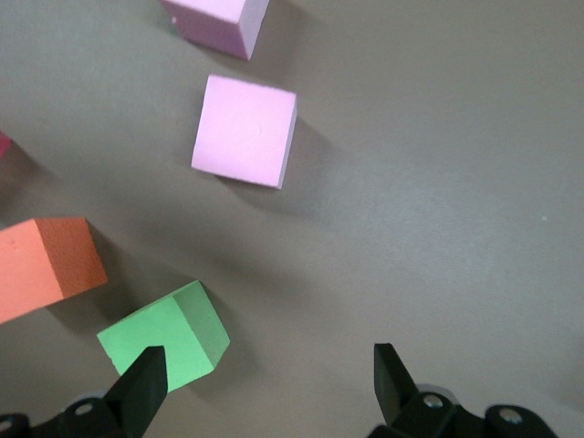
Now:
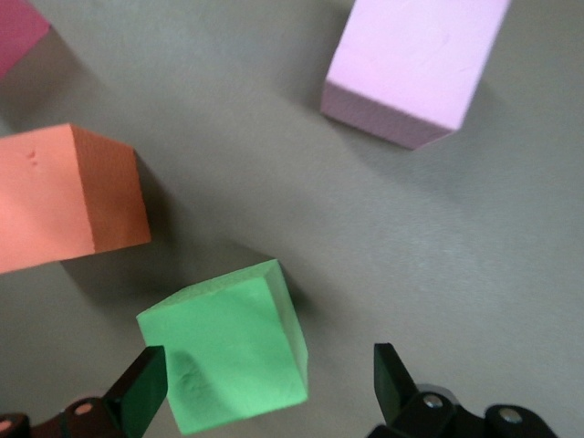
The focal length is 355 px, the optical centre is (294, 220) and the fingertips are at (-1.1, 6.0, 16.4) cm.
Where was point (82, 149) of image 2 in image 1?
[45, 232]
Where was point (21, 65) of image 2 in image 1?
out of view
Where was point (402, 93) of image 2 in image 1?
[239, 168]
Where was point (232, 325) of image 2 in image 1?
[158, 330]
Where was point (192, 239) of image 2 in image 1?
[137, 274]
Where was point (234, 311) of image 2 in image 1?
[158, 321]
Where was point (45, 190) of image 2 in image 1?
[24, 264]
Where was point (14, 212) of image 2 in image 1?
[5, 281]
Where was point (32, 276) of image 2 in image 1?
[25, 320]
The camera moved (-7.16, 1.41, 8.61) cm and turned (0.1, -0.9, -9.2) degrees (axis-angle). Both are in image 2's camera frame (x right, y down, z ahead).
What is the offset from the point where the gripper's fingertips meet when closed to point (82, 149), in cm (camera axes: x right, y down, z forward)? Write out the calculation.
In image 1: (45, 232)
Lens distortion: small
Corrected for the turn = (45, 232) rotated by (-0.1, 0.9, 9.2) degrees = (54, 193)
Parallax in y = 193 - 149 = 44 px
Pixels from centre = 193 - 220 = -27 px
Depth = (focal length * move down - pixels from centre * move ahead) / parallax = (355 * 1.41 - (-27) * 8.61) / 44 = (500.55 - (-232.47)) / 44 = 733.02 / 44 = 16.7 cm
Right of the camera = (x - centre x) * depth / focal length = (82 - 294) * 16.7 / 355 = -10.0 cm
Down from the camera = (y - centre y) * depth / focal length = (149 - 220) * 16.7 / 355 = -3.3 cm
From the fingertips = (right, down, depth) - fingertips = (-10.0, -3.3, 16.7) - (-1.1, 6.0, 16.4) = (-8.9, -9.3, 0.3) cm
Between the fingers? no
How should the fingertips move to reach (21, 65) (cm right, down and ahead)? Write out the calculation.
In image 1: out of view, so can't triangulate
Depth by eye ≈ 21.2 cm
Right of the camera ≈ -16.5 cm
Down from the camera ≈ -9.4 cm
From the fingertips = (right, down, depth) - fingertips = (-16.5, -9.4, 21.2) - (-1.1, 6.0, 16.4) = (-15.4, -15.4, 4.8) cm
Between the fingers? no
